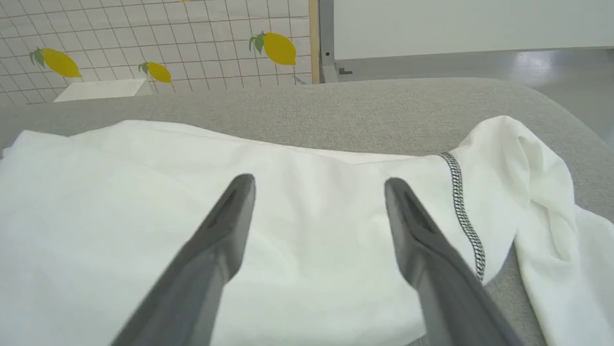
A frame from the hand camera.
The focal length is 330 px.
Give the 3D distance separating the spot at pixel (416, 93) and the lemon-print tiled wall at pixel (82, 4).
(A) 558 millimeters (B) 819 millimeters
B
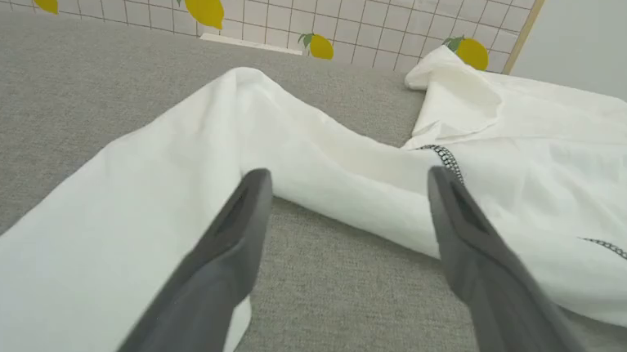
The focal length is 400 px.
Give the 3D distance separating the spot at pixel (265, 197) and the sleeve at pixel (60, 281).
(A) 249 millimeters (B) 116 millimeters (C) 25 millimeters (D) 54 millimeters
B
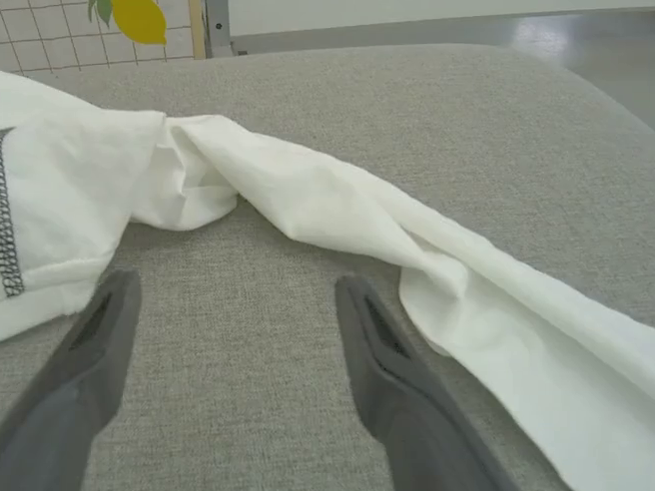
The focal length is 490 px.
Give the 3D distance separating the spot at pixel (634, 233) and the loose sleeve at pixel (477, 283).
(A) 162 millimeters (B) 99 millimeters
B
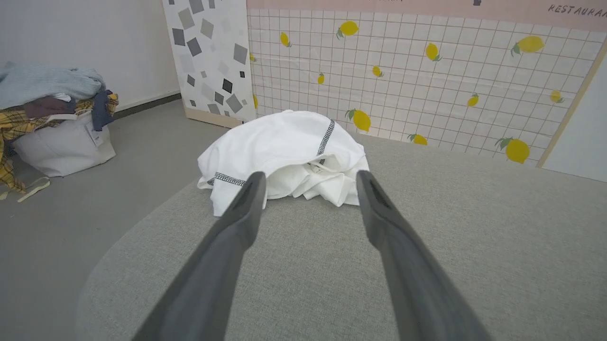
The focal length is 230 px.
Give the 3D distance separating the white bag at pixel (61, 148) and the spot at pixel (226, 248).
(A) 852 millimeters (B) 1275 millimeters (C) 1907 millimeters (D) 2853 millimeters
B
